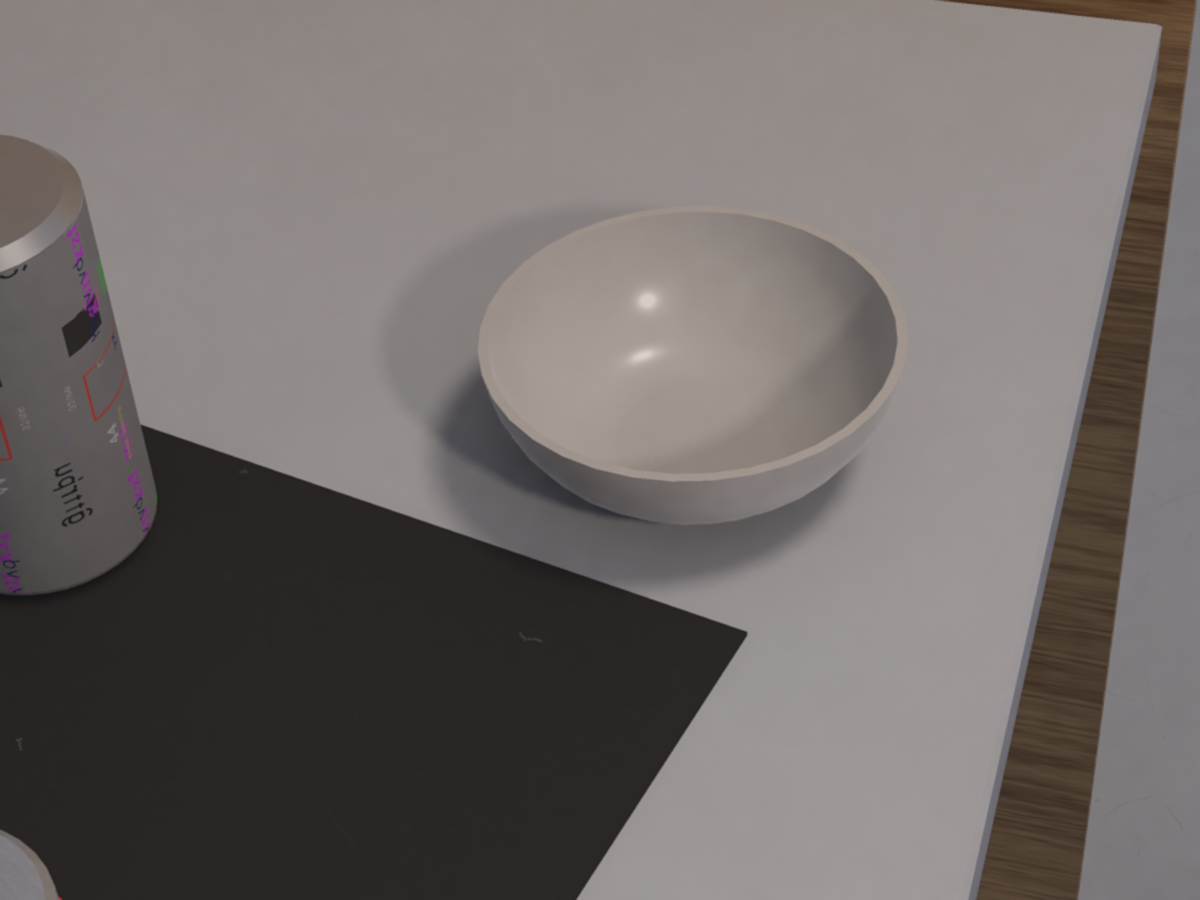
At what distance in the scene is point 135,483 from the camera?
0.700 metres

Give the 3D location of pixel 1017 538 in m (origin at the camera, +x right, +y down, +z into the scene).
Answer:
(0.121, 0.026, 0.700)

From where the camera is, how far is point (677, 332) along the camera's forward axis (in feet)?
2.494

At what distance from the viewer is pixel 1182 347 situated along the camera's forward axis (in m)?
1.964

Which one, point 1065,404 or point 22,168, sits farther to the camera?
point 1065,404

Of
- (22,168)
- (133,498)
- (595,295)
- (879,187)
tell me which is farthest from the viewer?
(879,187)

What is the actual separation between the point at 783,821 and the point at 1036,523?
13.4cm

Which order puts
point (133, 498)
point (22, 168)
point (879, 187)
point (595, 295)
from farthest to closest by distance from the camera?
point (879, 187), point (595, 295), point (133, 498), point (22, 168)

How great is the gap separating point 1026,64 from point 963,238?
108mm

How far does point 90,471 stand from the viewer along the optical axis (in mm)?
678

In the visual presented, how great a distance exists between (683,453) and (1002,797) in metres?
0.569

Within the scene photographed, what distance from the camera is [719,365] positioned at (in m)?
0.757

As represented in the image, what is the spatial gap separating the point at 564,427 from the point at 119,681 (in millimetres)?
154

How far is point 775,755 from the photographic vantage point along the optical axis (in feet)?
2.115

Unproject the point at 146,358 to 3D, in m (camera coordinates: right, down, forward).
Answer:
(-0.147, -0.030, 0.782)

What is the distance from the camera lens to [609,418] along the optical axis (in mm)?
742

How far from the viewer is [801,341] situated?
2.454 ft

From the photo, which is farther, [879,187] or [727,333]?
[879,187]

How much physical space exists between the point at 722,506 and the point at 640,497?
23 millimetres

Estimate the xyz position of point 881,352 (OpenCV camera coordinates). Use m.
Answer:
(0.084, -0.029, 0.717)

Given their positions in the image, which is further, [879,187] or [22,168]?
[879,187]

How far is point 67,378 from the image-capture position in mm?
655

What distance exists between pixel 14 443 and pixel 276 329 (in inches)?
5.78
